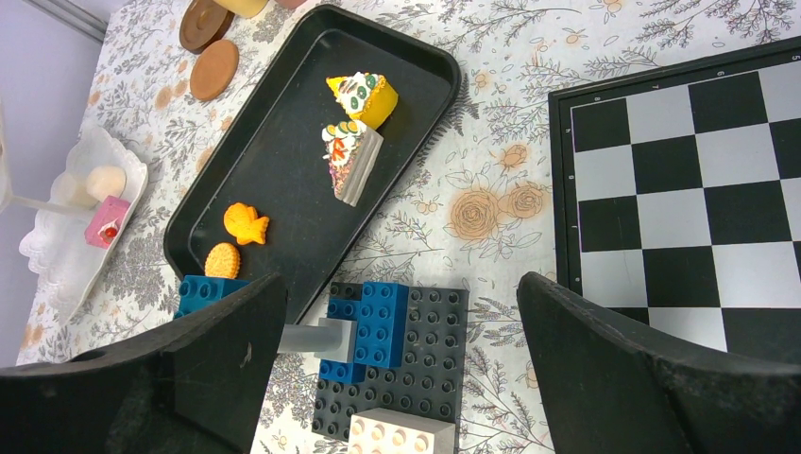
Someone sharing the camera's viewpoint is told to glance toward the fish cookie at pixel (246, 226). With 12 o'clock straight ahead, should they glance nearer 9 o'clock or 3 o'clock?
9 o'clock
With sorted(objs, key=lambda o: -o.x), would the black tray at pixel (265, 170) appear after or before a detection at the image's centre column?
After
